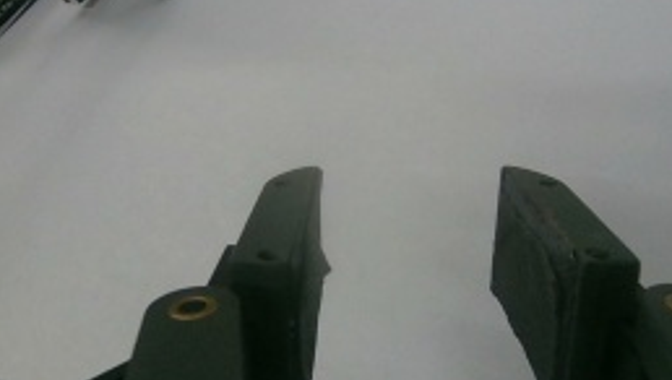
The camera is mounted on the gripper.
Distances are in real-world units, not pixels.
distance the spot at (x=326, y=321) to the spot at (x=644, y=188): 9.6 cm
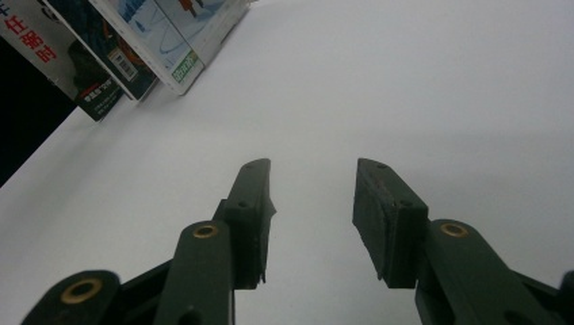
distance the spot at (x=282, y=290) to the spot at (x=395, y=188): 10.7 cm
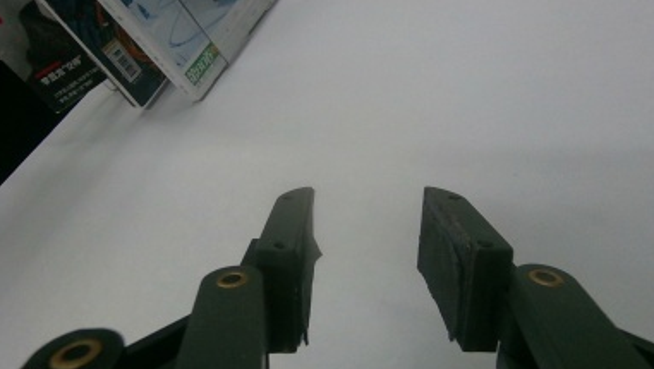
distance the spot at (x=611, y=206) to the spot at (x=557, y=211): 1.8 cm
